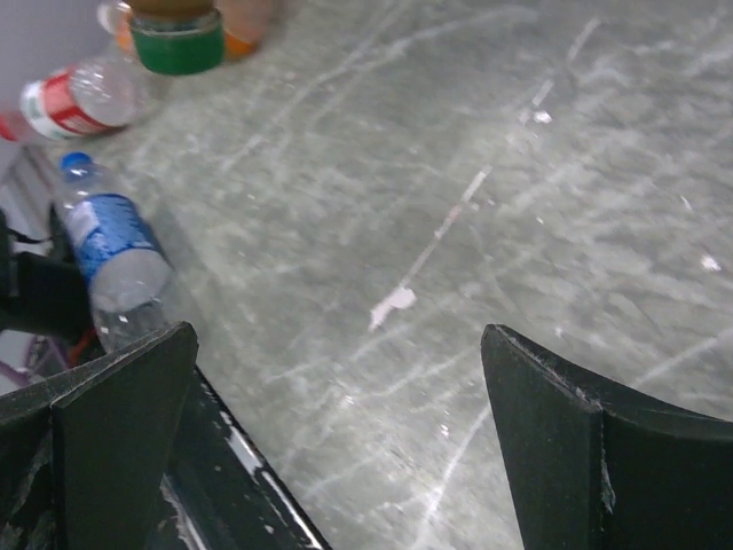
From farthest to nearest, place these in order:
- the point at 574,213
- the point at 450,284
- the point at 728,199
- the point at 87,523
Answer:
1. the point at 450,284
2. the point at 574,213
3. the point at 728,199
4. the point at 87,523

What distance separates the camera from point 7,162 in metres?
0.59

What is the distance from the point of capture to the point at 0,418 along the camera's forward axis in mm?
75

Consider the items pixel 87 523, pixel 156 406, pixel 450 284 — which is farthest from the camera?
pixel 450 284

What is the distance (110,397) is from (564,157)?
0.24m

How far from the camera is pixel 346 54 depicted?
0.36 m

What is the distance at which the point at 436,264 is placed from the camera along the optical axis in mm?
279

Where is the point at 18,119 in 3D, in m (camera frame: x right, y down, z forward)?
(-0.398, -0.178, 0.555)

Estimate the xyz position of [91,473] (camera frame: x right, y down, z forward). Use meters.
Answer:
(-0.052, 0.037, 0.091)

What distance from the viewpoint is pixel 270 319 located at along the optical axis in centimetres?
32.8

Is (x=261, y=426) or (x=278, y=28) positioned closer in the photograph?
(x=261, y=426)

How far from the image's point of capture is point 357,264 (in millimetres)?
306

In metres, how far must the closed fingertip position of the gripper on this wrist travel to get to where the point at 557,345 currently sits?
0.13

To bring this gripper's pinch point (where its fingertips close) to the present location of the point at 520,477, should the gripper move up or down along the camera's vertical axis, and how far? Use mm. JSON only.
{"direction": "down", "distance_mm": 29}

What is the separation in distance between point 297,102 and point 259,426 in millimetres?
235

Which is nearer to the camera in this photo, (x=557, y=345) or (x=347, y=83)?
(x=557, y=345)

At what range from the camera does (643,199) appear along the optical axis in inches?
9.28

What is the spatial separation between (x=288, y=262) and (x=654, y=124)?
0.22m

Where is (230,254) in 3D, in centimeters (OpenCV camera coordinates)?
(-10.0, -1.5, 36.4)

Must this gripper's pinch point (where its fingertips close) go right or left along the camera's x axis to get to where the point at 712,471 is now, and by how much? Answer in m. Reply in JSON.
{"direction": "right", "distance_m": 0.046}

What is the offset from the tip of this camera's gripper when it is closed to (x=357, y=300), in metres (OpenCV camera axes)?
(0.003, -0.003, 0.150)

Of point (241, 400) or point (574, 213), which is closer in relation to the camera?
point (574, 213)

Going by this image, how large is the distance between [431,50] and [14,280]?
0.32 metres

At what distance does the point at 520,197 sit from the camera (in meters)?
0.27

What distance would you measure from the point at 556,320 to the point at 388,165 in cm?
14.1

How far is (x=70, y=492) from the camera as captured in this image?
8.5 centimetres

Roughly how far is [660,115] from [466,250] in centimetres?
11.4
